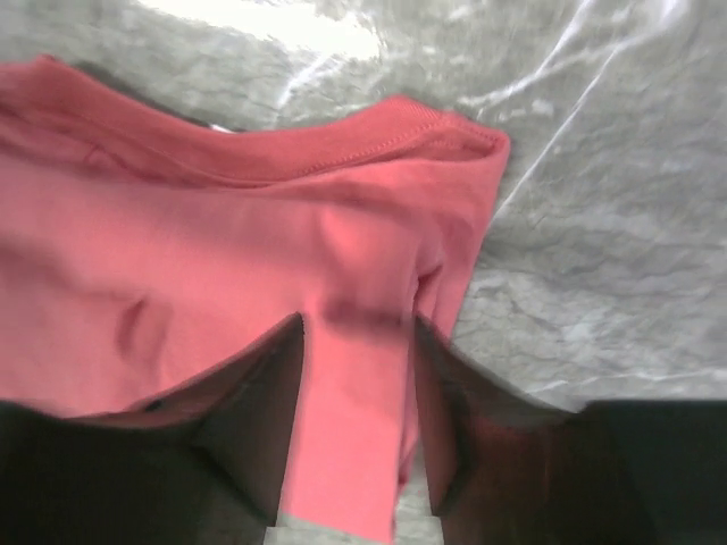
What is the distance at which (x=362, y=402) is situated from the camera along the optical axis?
8.49 inches

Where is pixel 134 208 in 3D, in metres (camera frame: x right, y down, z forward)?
(-0.112, -0.029, 0.210)

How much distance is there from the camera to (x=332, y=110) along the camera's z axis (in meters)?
0.194

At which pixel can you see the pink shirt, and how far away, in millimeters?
[227, 227], 207 millimeters

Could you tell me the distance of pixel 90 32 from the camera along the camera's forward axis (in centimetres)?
19.8

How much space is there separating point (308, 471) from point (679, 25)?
25.6 cm

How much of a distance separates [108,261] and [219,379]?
0.159m

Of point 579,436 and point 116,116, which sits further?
point 116,116

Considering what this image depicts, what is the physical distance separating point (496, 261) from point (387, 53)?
0.337ft

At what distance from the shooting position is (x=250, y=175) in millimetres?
205

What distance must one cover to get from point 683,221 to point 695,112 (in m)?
0.044

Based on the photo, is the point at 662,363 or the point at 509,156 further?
the point at 662,363

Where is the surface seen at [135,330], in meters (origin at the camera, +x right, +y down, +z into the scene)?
(-0.122, 0.031, 0.229)

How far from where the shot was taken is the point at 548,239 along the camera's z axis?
0.658 feet

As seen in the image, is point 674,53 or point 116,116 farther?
point 116,116

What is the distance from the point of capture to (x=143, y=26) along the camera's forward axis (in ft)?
0.635

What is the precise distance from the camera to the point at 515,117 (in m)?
0.184

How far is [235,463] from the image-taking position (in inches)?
2.84
